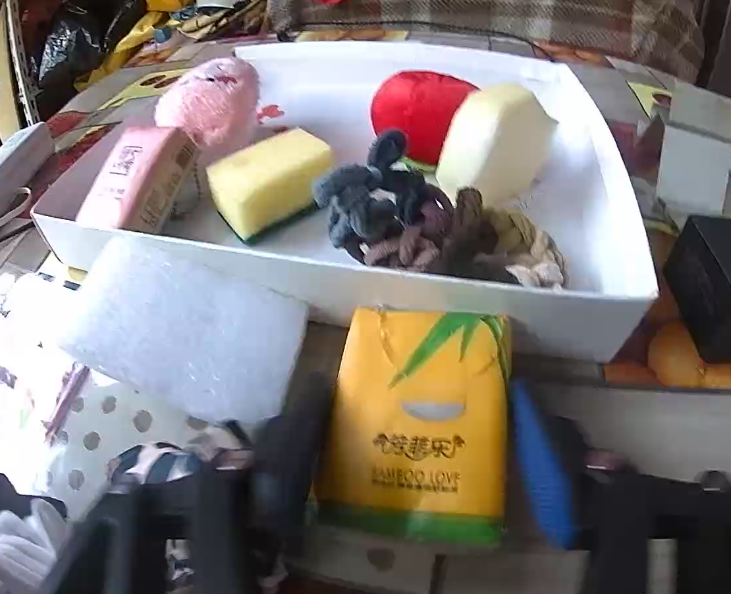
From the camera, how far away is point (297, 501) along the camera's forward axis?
7.3 centimetres

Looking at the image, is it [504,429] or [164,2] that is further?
[164,2]

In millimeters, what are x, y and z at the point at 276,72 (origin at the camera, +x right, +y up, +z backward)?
(-85, 196, -316)

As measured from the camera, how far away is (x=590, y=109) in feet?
0.662

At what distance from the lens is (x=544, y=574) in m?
0.092

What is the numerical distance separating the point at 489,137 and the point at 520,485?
0.135 m

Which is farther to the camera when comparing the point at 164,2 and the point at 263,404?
the point at 164,2

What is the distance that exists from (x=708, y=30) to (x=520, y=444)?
2.373 ft

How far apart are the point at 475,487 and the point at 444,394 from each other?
0.087ft

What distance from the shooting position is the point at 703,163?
0.178 metres

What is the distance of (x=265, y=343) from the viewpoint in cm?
13.6

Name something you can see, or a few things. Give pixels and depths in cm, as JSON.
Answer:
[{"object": "yellow tissue pack", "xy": [417, 423], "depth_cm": 10.1}, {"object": "black box", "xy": [724, 291], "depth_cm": 11.6}, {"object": "white tray", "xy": [490, 304], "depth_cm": 12.3}, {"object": "grey box", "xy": [697, 153], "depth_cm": 17.8}]

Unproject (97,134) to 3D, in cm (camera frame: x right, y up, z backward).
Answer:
(-28.8, 16.2, -33.4)

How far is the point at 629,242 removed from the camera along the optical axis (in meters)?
0.131

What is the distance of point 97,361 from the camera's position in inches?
4.87

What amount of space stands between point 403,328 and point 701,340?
0.134 m

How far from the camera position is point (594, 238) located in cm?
17.2
